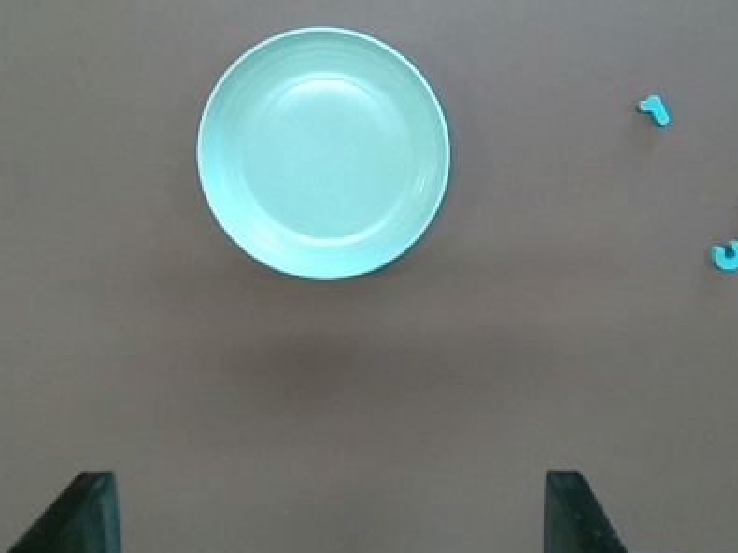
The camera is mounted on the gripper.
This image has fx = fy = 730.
The span of the green plate located at (322, 129) from edge to edge is 19.7 centimeters.
Relative to the camera, the green plate located at (322, 129) sits at a depth of 58.4 centimeters.
